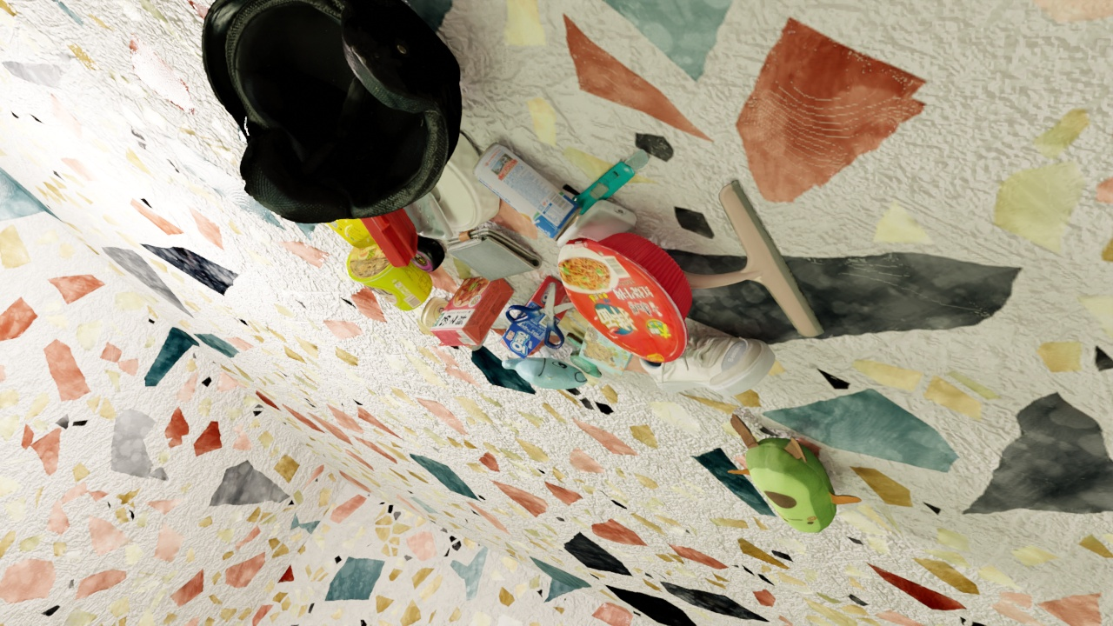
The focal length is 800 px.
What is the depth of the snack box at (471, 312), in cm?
129.7
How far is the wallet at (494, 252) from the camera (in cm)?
118.2
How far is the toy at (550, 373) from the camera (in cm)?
135.6
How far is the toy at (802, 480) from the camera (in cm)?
122.4
